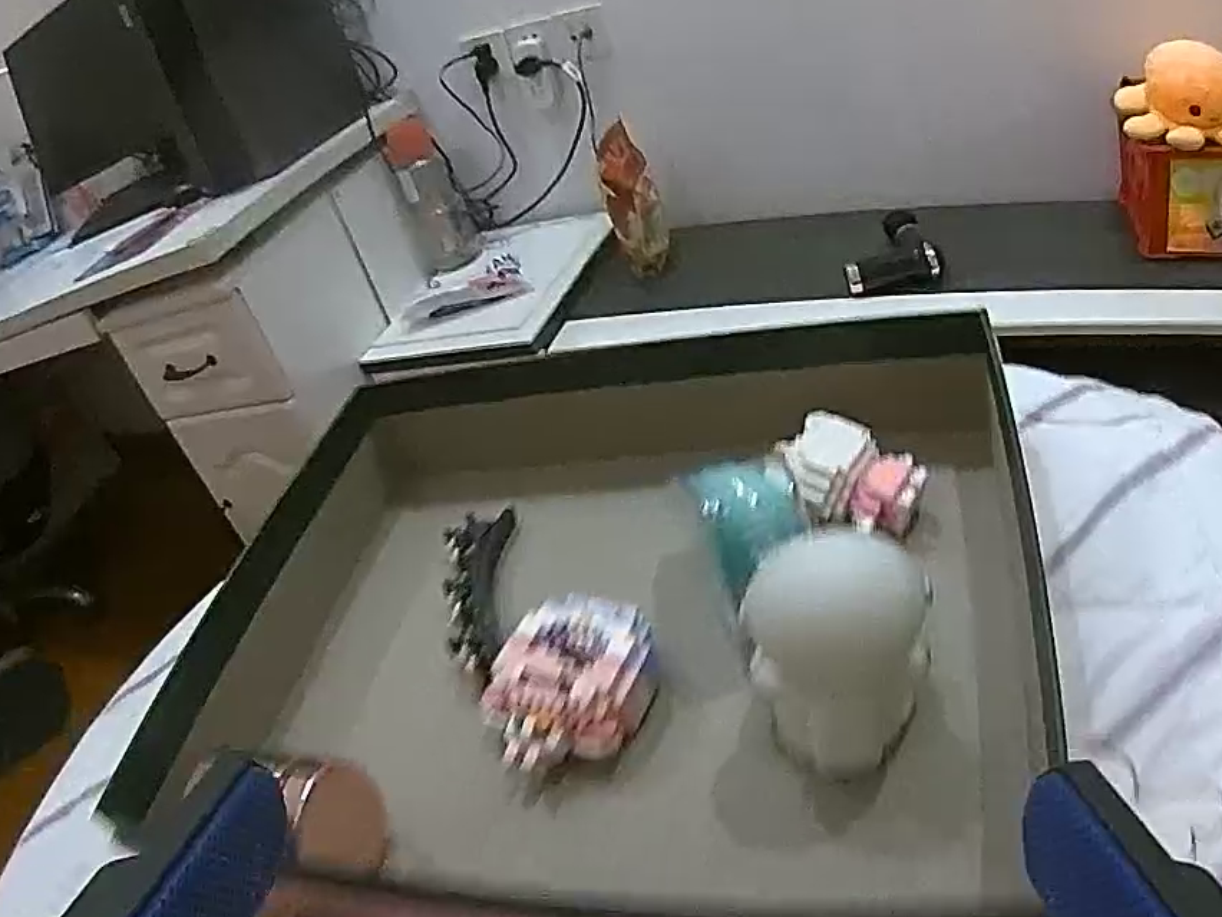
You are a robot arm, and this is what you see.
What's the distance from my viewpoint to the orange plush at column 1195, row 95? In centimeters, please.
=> 83.0 cm
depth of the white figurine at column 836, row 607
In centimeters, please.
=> 21.8 cm
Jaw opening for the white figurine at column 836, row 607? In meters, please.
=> 0.047 m
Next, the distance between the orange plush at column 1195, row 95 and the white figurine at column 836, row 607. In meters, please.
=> 1.017 m
